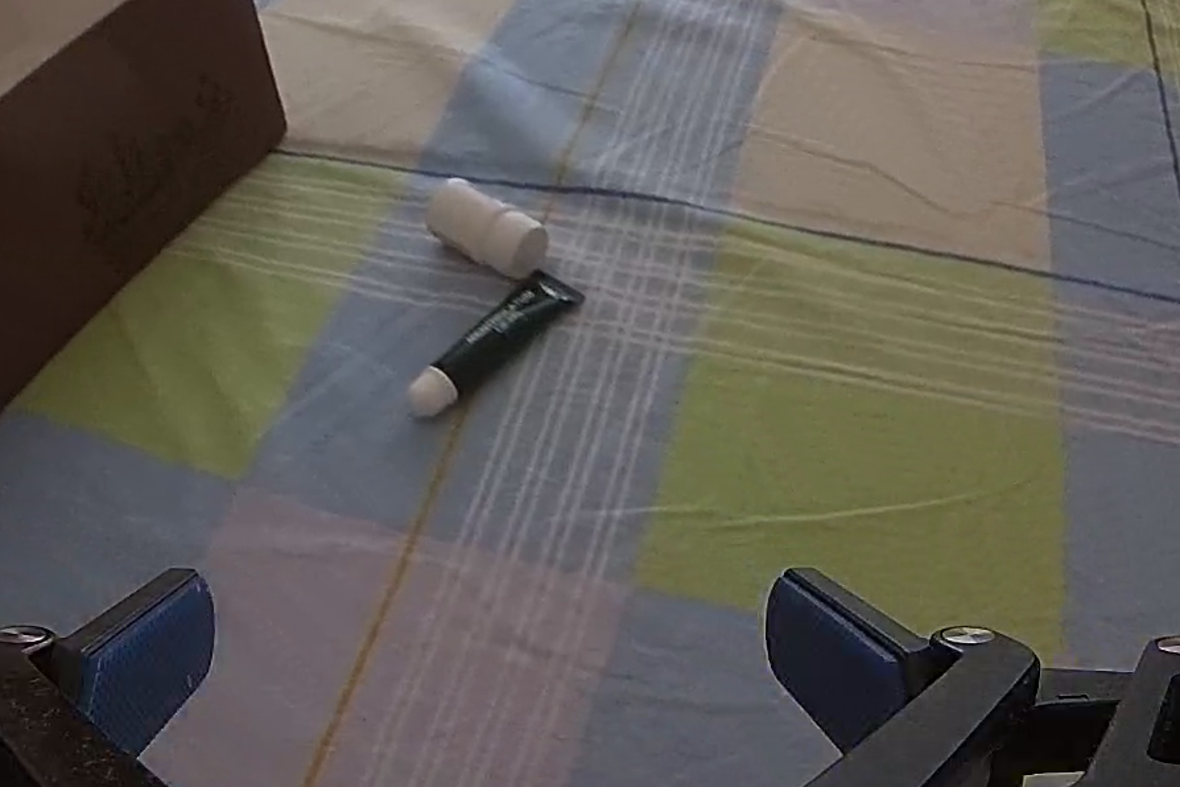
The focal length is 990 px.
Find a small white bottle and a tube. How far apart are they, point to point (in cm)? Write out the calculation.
Small white bottle: pixel (486, 231), depth: about 39.3 cm
Tube: pixel (537, 303), depth: about 38.5 cm
Gap in the image plane: about 3.5 cm
Depth gap = 39.3 - 38.5 = 0.8 cm
Distance = sqrt(gap in the image plane^2 + depth gap^2) = sqrt(3.5^2 + 0.8^2) = 3.6 cm
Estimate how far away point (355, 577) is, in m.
0.327
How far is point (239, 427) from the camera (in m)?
0.371
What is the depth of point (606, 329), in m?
0.381
